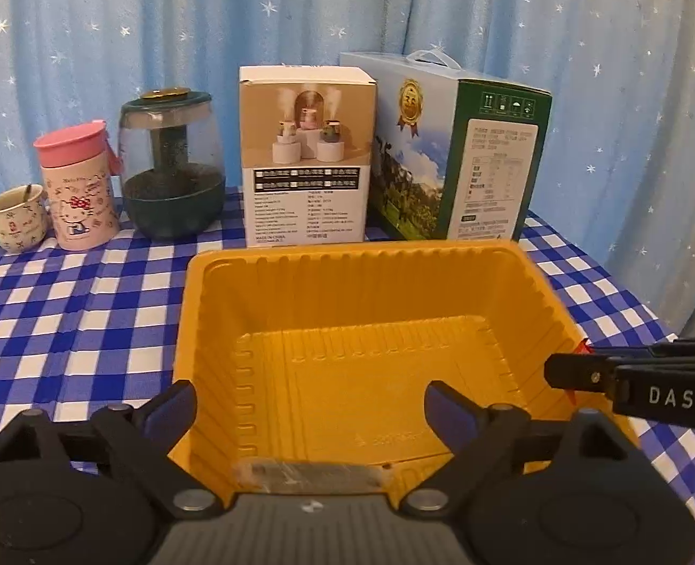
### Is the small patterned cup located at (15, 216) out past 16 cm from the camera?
Yes.

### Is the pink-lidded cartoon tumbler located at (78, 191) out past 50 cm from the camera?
No.

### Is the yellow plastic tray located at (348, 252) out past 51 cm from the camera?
No.

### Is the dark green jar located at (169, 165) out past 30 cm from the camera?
Yes.

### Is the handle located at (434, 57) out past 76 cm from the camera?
No.

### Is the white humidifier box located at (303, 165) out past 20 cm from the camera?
Yes.

